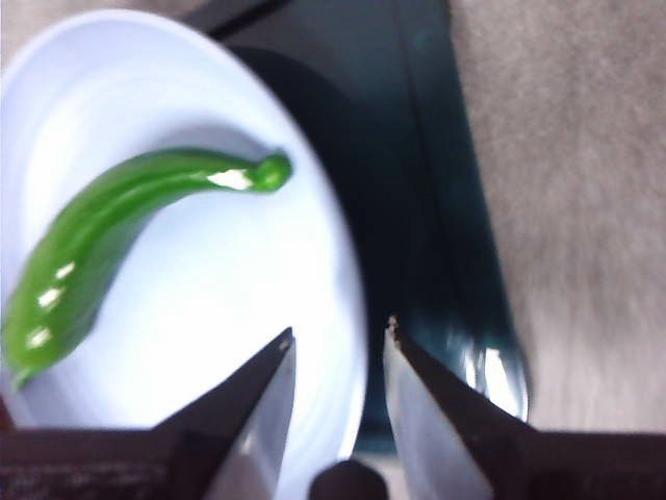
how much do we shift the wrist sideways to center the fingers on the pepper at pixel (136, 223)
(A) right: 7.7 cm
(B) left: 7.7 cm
B
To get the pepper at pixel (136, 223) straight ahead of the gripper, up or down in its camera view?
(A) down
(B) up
B
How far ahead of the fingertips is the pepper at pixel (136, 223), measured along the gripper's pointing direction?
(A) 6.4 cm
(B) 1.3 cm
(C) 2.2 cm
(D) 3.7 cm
A
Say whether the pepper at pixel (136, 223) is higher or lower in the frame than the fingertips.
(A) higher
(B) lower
A
